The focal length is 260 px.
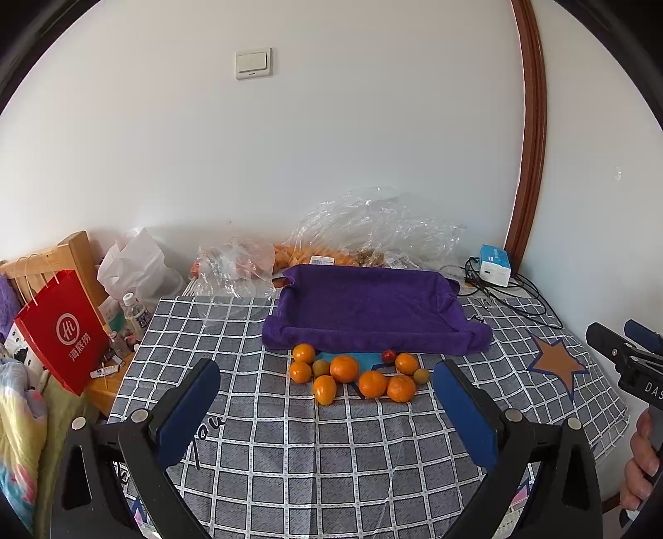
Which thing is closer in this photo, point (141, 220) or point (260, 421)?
point (260, 421)

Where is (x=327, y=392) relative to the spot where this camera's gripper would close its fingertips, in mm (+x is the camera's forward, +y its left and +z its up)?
(185, 0, -101)

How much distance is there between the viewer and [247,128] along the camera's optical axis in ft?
1.662

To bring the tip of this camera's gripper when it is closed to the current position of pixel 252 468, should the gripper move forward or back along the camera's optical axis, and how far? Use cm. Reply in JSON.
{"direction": "forward", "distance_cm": 10.5}

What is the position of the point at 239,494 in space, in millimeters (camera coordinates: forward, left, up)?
(206, 100, -235)

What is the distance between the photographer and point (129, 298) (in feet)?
1.446

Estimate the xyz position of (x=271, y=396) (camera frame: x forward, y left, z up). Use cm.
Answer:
(32.1, 7.6, -14.8)

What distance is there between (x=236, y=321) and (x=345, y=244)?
1.062 feet

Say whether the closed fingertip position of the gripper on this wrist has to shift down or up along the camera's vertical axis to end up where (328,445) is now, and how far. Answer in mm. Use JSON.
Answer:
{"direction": "down", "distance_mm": 154}

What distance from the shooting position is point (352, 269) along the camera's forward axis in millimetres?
554

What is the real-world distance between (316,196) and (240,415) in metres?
0.516

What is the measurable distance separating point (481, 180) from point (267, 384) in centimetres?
74.2

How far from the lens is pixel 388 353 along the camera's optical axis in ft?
1.232

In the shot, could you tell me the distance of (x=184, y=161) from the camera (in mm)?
530

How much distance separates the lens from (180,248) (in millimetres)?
657

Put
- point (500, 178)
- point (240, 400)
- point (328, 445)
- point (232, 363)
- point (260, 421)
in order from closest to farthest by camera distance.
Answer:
1. point (328, 445)
2. point (260, 421)
3. point (240, 400)
4. point (232, 363)
5. point (500, 178)

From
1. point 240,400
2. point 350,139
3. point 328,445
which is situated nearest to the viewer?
point 328,445

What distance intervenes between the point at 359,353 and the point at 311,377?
8.9 centimetres

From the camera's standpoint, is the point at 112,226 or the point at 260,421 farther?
the point at 112,226

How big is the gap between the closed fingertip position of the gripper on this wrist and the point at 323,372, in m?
0.239

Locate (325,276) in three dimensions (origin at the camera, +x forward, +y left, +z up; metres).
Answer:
(0.551, 0.005, 0.025)

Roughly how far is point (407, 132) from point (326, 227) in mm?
326

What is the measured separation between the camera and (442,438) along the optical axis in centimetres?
26.4

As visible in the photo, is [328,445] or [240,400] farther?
[240,400]

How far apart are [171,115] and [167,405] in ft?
2.341

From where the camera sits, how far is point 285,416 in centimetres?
29.5

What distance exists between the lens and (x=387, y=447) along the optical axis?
10.45 inches
